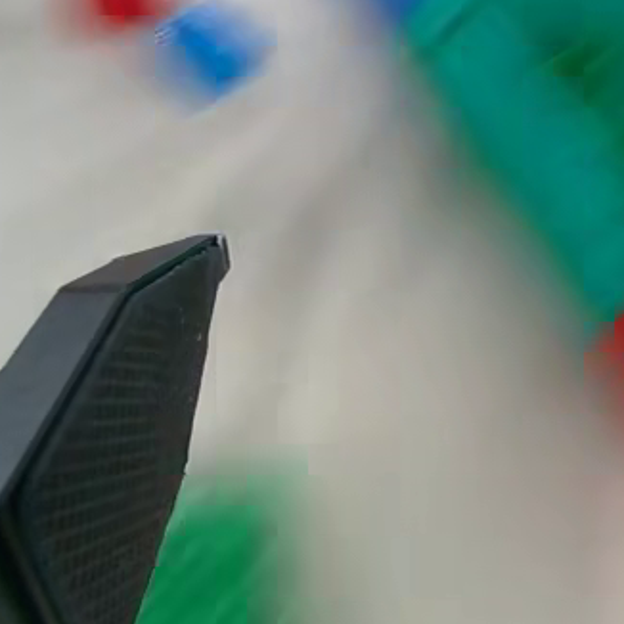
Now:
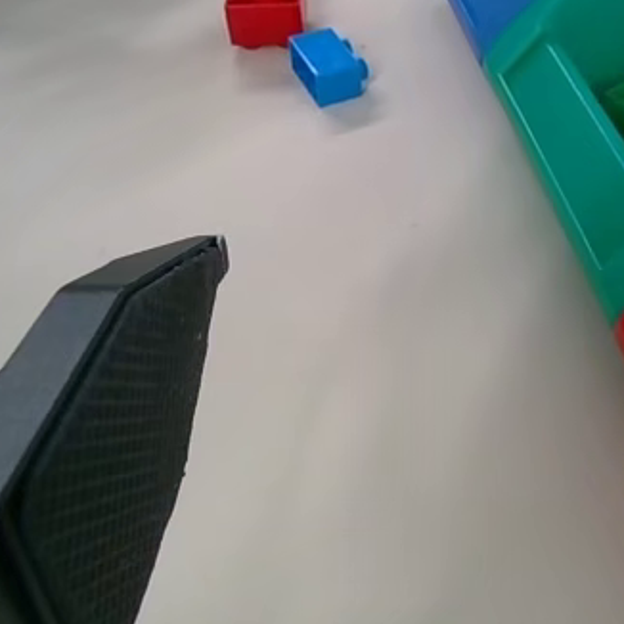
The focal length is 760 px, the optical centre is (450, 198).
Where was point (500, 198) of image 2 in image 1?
[434, 185]
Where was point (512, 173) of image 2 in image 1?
[440, 156]
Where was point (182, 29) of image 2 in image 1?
[23, 4]
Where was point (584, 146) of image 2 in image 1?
[538, 132]
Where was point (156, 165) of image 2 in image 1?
[26, 178]
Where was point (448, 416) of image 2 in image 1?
[432, 437]
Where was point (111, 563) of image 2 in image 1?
on the gripper
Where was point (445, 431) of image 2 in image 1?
[431, 455]
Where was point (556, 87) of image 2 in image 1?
[494, 67]
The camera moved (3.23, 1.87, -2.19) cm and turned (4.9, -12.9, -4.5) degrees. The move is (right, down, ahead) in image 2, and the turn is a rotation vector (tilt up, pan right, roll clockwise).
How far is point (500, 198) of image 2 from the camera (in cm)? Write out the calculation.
Same point in image 1: (434, 185)
Lens distortion: small
With the camera's turn undone = (434, 185) rotated by (-4.9, 12.9, 4.5) degrees = (606, 256)
Shift in x = 606 - 500 = 106 px
Pixels from centre = 606 - 450 = 156 px
Depth = (focal length * move right - pixels from centre * move ahead) / shift = (760 * 3.23 - 156 * (-2.19)) / 106 = (2454.8 - (-341.64)) / 106 = 2796.44 / 106 = 26.4 cm
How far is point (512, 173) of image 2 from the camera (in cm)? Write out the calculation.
Same point in image 1: (440, 156)
Lens distortion: small
With the camera's turn undone = (440, 156) rotated by (-4.9, 12.9, 4.5) degrees = (614, 227)
Shift in x = 614 - 512 = 102 px
Pixels from centre = 614 - 450 = 164 px
Depth = (focal length * move right - pixels from centre * move ahead) / shift = (760 * 3.23 - 164 * (-2.19)) / 102 = (2454.8 - (-359.16)) / 102 = 2813.96 / 102 = 27.6 cm
